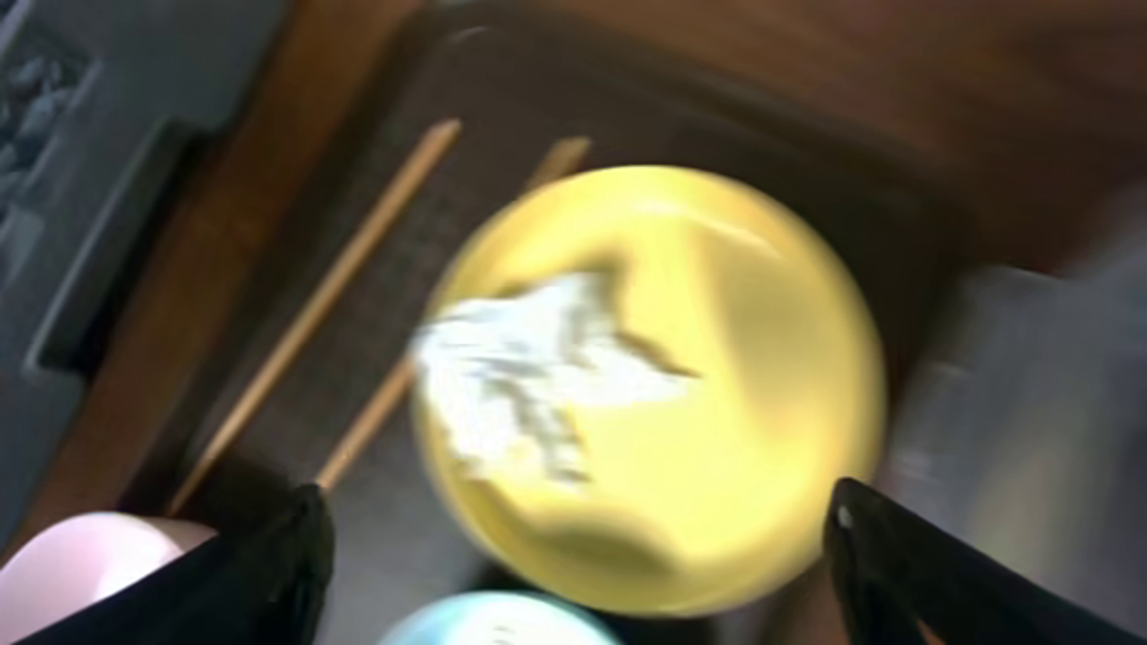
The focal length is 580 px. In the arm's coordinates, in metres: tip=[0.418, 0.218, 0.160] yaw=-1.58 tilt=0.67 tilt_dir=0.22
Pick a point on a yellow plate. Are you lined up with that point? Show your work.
Yellow plate: pixel (687, 531)
Spot straight below the gripper: (635, 482)
Error right in the picture: about 0.021 m
Error up in the picture: about -0.020 m
Picture right, in the arm's axes = (cos(yaw), sin(yaw)) = (cos(-1.58), sin(-1.58)) = (-0.009, -1.000)
Picture up, in the arm's axes = (-sin(yaw), cos(yaw)) = (1.000, -0.009)
Move = error right * picture right + error up * picture up = 0.021 * (-0.009, -1.000) + (-0.020) * (1.000, -0.009) = (-0.020, -0.021) m
Goal = tip + move = (0.418, 0.218) + (-0.020, -0.021) = (0.398, 0.197) m
Distance to move = sqrt((-0.020)^2 + (-0.021)^2) = 0.029 m
Lined up (within 0.02 m)? 0.029 >= 0.02, so no
